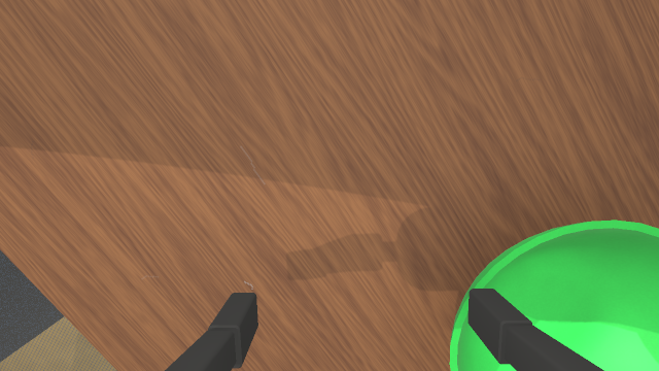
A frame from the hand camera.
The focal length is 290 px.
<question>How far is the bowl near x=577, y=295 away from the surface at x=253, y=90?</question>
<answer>17.5 centimeters.</answer>
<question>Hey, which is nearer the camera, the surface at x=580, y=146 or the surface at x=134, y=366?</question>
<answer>The surface at x=580, y=146.</answer>
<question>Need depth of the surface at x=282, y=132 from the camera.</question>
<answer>12.5 centimeters.</answer>
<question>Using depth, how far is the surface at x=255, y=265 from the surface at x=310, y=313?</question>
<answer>3.6 centimeters.</answer>
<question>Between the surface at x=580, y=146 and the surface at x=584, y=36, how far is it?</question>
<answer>4.5 centimeters.</answer>
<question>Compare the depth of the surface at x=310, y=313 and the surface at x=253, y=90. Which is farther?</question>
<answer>The surface at x=310, y=313.</answer>
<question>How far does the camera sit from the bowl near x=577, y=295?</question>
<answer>13.5 centimeters.</answer>
